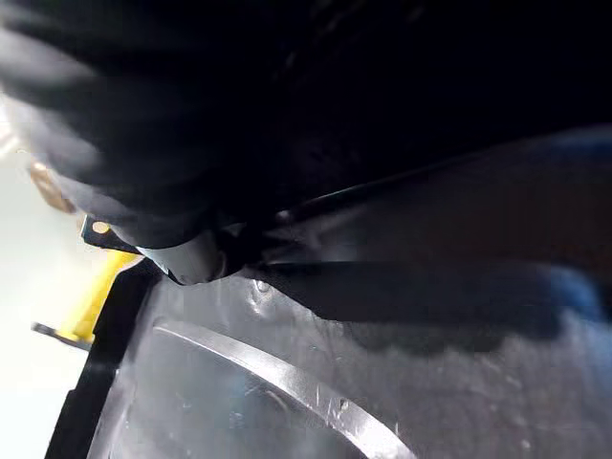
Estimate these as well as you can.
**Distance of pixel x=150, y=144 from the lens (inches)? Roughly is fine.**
Around 2 in.

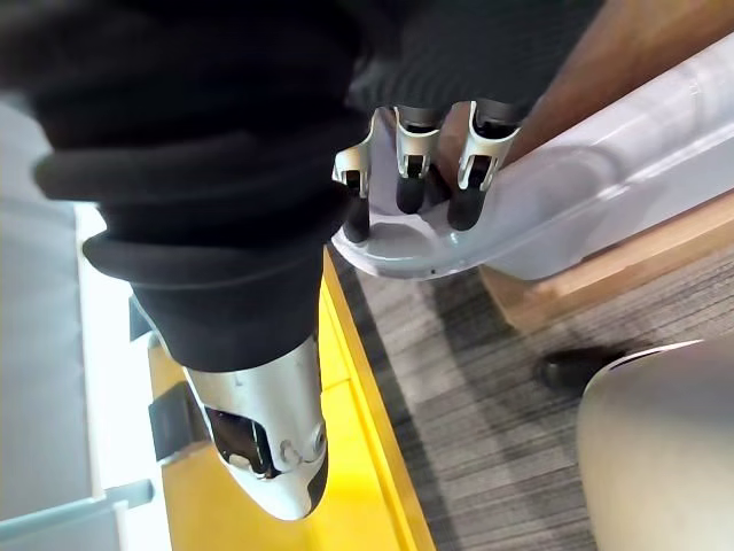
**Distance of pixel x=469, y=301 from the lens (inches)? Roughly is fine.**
Around 25 in.

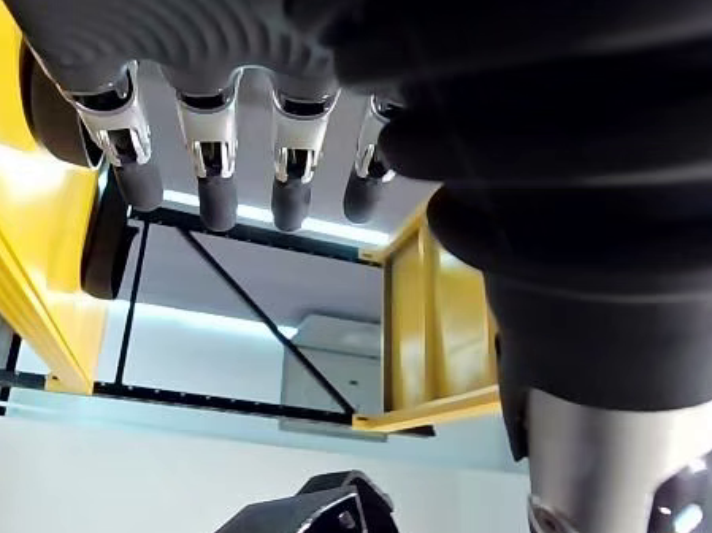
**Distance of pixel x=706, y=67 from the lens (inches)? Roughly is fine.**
Around 2 in.

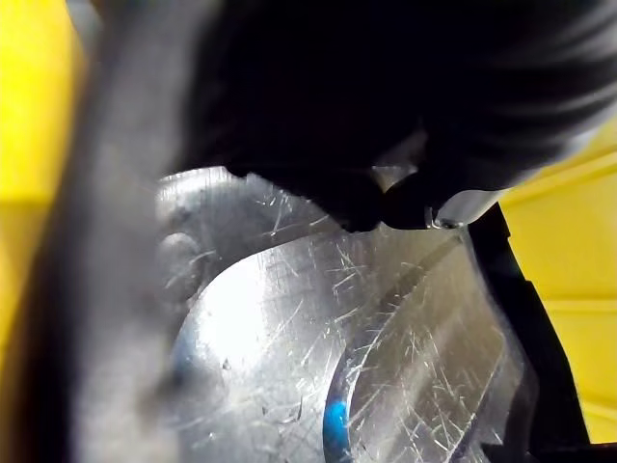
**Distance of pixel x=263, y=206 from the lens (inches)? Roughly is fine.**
Around 3 in.

